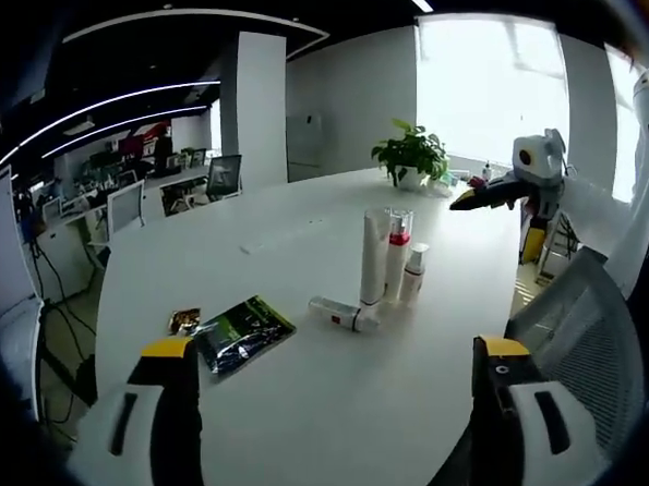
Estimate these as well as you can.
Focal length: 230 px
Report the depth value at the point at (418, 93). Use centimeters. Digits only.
208.3
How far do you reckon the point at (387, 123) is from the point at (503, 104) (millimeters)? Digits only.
1463
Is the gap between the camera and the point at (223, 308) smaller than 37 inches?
yes
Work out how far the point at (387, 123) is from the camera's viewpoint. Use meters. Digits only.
2.519
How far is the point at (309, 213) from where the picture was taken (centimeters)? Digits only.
83.1
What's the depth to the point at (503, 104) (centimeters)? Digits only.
148.2
